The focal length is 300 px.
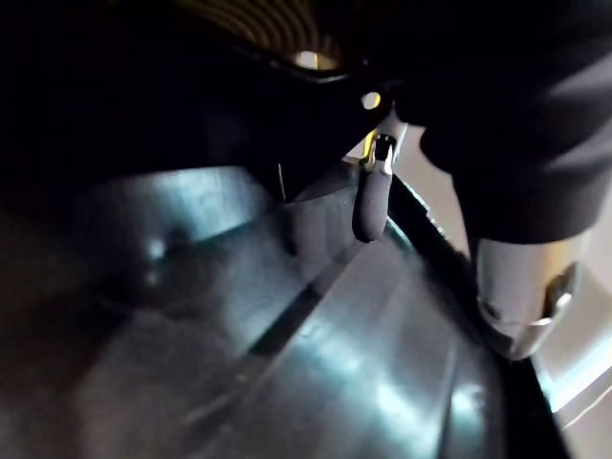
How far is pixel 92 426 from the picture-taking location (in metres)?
0.056

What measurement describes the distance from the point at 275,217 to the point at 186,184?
0.132 ft

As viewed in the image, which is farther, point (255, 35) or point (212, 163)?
point (212, 163)

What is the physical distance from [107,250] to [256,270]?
4.6cm

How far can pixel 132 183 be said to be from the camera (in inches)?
3.28

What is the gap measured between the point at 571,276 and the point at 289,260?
0.287ft

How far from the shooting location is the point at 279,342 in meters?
0.096

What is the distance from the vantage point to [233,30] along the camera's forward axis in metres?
0.069

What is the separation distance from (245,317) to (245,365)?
15 millimetres

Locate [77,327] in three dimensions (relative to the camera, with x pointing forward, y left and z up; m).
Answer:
(0.065, 0.051, -0.017)

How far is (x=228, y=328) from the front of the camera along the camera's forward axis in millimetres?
88

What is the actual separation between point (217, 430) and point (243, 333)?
0.088ft

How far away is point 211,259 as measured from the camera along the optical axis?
98 millimetres

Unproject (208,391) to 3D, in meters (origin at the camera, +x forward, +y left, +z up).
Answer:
(0.073, 0.025, -0.035)

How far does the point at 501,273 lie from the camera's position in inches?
2.69

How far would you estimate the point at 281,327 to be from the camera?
3.99 inches

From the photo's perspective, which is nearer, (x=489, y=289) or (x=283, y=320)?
(x=489, y=289)

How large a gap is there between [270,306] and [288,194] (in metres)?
0.047

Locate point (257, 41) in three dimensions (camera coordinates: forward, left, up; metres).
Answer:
(0.072, 0.013, 0.050)

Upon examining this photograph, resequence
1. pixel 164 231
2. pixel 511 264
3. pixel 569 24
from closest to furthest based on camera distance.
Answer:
pixel 569 24 → pixel 511 264 → pixel 164 231

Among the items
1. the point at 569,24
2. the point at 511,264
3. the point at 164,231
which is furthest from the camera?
the point at 164,231

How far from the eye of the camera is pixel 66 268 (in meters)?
0.069

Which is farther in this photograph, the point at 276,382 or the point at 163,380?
the point at 276,382
